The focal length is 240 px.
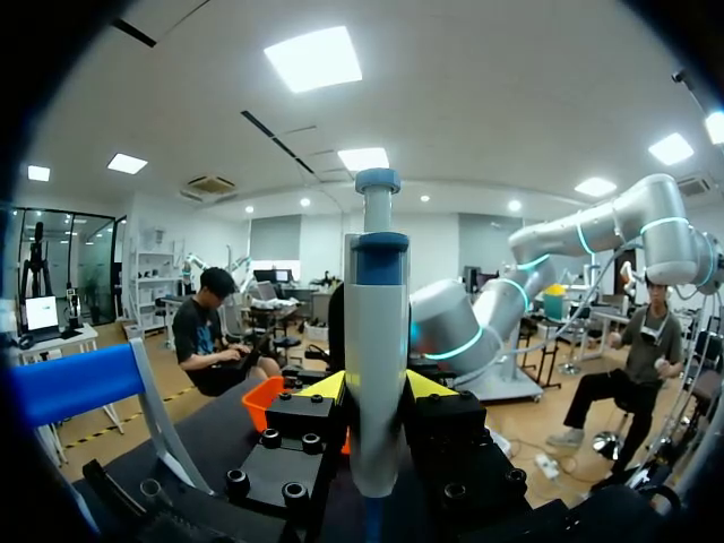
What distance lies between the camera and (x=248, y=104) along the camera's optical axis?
148.9 centimetres

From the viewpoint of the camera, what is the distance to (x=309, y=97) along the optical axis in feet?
5.157

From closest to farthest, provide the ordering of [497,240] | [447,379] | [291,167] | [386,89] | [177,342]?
[447,379]
[177,342]
[386,89]
[291,167]
[497,240]

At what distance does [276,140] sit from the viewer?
2.239m

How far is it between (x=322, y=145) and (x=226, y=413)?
284.5 cm

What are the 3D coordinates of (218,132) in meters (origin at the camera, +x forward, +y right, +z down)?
(1.801, -1.660, -1.618)

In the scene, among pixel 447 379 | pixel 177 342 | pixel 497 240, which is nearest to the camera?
pixel 447 379

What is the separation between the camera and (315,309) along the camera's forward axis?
3.997m

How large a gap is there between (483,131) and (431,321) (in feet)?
8.437

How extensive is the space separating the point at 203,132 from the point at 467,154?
3.137 metres

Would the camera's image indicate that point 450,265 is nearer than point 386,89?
No

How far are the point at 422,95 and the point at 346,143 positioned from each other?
1.173 metres

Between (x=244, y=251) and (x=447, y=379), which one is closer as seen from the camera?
(x=447, y=379)

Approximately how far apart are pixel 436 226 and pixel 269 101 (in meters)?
4.302

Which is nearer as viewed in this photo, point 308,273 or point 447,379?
point 447,379

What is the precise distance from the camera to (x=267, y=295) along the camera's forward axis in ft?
8.117

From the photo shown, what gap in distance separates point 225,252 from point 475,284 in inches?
232.77

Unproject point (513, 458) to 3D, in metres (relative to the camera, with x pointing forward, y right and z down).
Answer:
(1.017, 0.880, 1.107)

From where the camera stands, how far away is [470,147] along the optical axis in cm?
236.5

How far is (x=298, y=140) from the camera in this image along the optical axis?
7.606 ft

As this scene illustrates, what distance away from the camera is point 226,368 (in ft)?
3.759

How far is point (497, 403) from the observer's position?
5.709ft

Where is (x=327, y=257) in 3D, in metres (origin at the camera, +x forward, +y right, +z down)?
(5.460, -1.057, -0.597)
